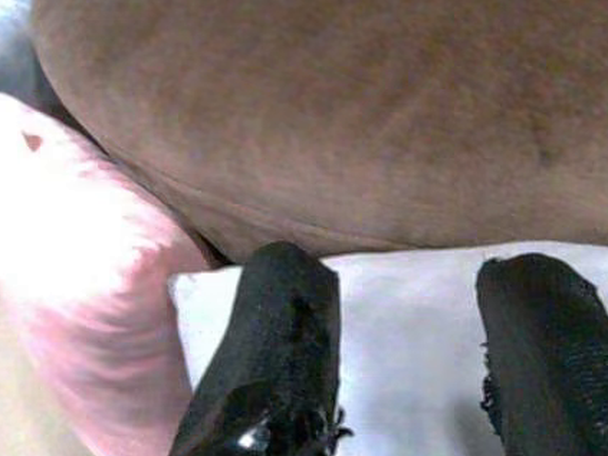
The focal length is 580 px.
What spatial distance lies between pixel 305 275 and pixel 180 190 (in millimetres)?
238

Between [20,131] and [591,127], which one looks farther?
[20,131]

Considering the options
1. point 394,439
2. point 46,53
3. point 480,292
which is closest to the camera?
point 480,292

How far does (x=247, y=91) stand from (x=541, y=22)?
0.451 ft

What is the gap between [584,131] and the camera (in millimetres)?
208

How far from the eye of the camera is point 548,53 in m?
0.223

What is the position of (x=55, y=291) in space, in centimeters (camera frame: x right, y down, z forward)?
(-13.0, 3.3, 31.8)

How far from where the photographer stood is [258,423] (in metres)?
0.062

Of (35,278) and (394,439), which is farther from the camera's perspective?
(35,278)

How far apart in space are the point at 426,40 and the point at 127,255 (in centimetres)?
18.7

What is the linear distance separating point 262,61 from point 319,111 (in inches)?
1.90

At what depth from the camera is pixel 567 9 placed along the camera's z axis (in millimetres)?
229

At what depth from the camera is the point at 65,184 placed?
0.384 meters

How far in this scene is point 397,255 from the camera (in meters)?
0.230

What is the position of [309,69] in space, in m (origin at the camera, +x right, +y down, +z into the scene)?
(0.003, -0.074, 0.271)

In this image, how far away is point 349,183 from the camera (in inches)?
9.66

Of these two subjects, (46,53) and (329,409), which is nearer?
(329,409)

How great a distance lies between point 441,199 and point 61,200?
0.246m

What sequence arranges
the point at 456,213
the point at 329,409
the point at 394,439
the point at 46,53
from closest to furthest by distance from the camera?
1. the point at 329,409
2. the point at 394,439
3. the point at 456,213
4. the point at 46,53

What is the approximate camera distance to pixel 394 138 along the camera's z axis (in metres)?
0.240

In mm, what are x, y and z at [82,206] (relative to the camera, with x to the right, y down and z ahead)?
(-131, -13, 359)

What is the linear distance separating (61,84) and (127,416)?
21.8cm

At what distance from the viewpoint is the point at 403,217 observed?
232 mm
